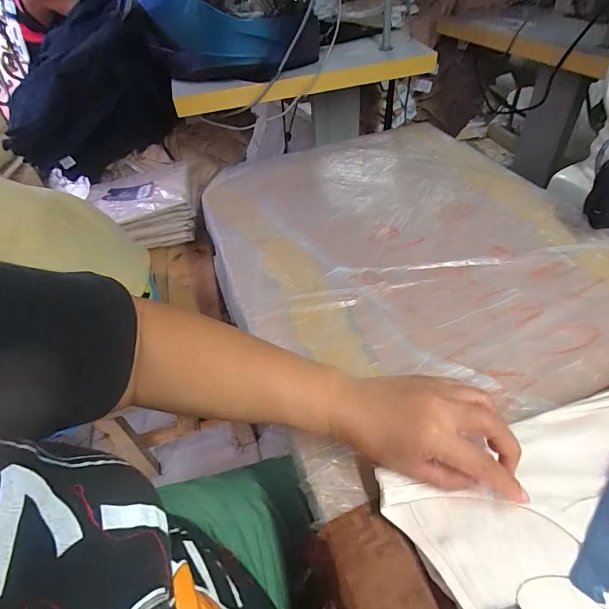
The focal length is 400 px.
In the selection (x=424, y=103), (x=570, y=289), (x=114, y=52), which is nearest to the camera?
(x=570, y=289)

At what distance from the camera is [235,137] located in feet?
3.413

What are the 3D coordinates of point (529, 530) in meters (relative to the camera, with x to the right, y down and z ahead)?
(0.157, 0.155, 0.285)

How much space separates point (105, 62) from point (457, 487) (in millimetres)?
1002

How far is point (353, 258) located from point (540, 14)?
1.023m

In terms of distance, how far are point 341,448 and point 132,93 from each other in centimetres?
91.0

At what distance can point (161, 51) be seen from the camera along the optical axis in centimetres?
69.6

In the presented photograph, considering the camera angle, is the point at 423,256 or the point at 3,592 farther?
the point at 423,256

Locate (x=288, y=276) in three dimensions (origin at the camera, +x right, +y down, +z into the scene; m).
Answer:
(-0.020, -0.040, 0.515)

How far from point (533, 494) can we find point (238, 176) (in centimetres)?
61.8

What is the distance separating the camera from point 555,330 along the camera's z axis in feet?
1.424

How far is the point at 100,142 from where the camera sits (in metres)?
0.975

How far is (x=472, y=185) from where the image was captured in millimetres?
605

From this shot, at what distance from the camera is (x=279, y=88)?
2.366 feet

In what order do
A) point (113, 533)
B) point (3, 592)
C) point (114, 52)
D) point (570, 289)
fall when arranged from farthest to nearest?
1. point (114, 52)
2. point (570, 289)
3. point (113, 533)
4. point (3, 592)

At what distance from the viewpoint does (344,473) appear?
13.50 inches

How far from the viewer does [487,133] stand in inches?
74.76

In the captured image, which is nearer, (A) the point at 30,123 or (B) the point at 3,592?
(B) the point at 3,592

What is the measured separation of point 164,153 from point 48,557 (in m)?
0.972

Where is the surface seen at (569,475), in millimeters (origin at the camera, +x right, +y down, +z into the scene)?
(199, 127, 304)

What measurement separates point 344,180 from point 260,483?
1.570ft

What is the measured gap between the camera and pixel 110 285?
28.1cm

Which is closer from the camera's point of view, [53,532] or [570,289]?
[53,532]
